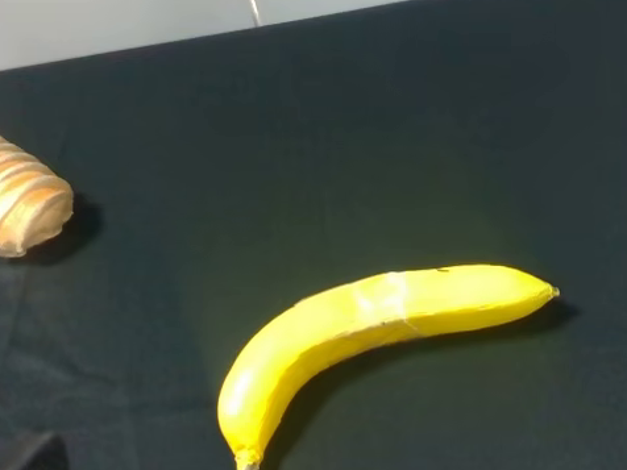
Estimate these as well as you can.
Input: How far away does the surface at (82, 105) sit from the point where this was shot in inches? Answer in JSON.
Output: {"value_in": 26.0}
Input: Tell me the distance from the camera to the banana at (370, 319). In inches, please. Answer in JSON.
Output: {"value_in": 16.4}
